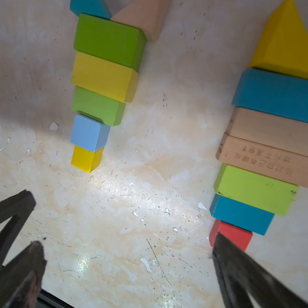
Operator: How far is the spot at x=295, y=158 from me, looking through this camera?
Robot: It's 17.1 cm away.
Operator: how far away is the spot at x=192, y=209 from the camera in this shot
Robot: I'd say 20.9 cm.
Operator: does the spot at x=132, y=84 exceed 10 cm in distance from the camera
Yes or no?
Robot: Yes.
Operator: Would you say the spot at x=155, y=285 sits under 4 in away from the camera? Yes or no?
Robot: No.
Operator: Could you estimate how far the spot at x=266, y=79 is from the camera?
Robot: Close to 15.9 cm.
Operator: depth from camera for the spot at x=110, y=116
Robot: The camera is 17.2 cm from the spot at x=110, y=116.
